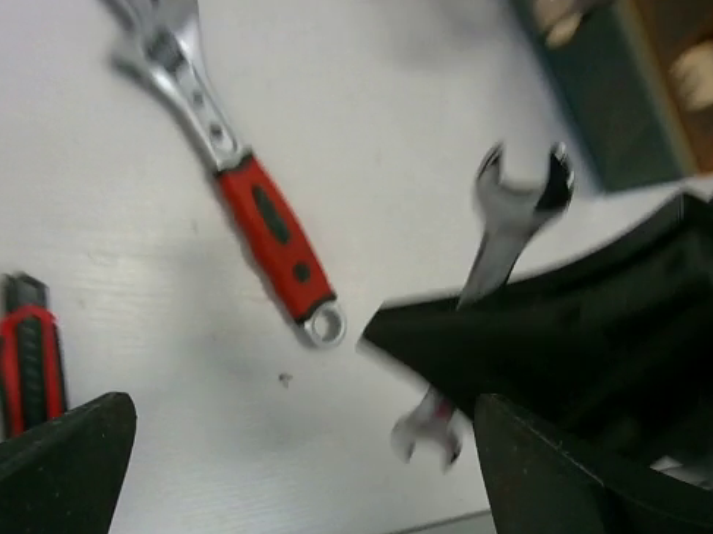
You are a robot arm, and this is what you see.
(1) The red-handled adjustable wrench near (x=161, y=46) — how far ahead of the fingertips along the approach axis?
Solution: 9.3 inches or so.
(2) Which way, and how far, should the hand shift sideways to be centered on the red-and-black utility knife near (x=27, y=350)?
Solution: 5.4 inches to the left or so.
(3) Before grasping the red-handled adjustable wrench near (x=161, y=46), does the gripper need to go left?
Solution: yes
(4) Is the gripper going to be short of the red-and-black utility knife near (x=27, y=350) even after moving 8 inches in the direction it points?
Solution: no
